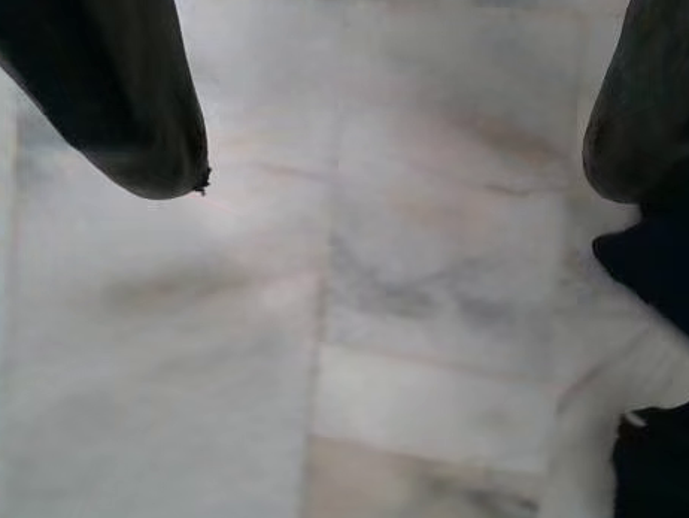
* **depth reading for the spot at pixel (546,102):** 624 mm.
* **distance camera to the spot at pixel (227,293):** 633 mm.
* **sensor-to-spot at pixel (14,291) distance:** 618 mm.
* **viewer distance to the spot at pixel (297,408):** 660 mm.
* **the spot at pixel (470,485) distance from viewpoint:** 698 mm.
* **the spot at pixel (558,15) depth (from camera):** 612 mm.
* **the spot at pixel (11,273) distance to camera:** 616 mm.
